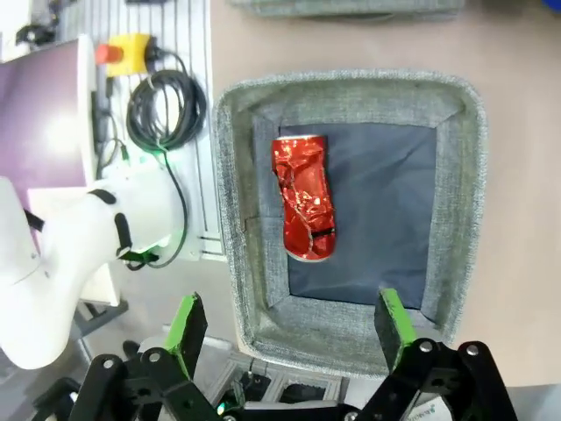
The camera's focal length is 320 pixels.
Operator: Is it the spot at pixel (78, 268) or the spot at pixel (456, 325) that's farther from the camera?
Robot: It would be the spot at pixel (78, 268).
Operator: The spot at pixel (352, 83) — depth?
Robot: Close to 24.9 cm.
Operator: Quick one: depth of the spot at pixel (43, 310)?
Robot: 31.1 cm from the camera.
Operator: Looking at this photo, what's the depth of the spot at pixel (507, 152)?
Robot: Depth: 26.1 cm.
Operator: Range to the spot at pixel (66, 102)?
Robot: Its depth is about 52.9 cm.
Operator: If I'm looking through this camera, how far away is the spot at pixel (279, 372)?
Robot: Its depth is about 152.8 cm.
